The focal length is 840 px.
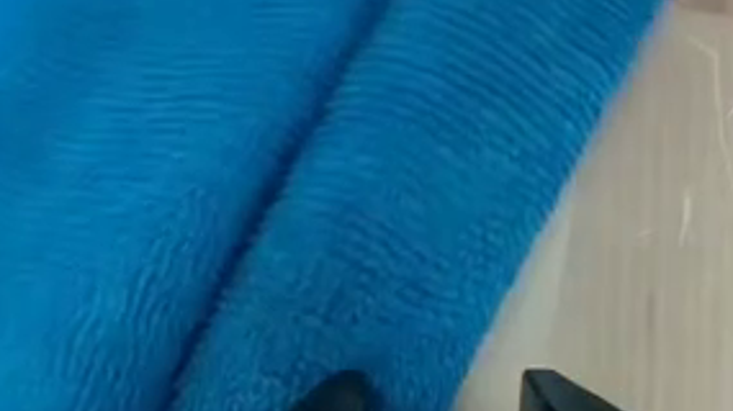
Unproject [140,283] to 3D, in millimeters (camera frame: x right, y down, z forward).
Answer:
(-29, 10, 105)

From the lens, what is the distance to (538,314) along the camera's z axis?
113 millimetres

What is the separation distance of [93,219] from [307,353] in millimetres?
33

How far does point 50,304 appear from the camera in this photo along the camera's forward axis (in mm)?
105

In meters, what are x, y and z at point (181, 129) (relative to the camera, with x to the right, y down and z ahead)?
(-0.025, -0.010, 0.111)

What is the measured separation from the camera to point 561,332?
113 millimetres

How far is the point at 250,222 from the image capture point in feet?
0.363

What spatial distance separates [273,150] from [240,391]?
3.2 centimetres

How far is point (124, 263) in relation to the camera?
0.347 ft

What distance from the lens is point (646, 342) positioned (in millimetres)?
113

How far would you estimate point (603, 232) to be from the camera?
0.382 ft

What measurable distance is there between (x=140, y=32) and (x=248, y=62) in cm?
1.6

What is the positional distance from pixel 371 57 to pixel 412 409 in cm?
4.7

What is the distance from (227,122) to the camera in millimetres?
113

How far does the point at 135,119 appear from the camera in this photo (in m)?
0.112

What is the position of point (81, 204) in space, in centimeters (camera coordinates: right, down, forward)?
(-3.7, 0.0, 10.8)

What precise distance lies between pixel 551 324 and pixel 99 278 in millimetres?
60

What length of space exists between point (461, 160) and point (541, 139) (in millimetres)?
11
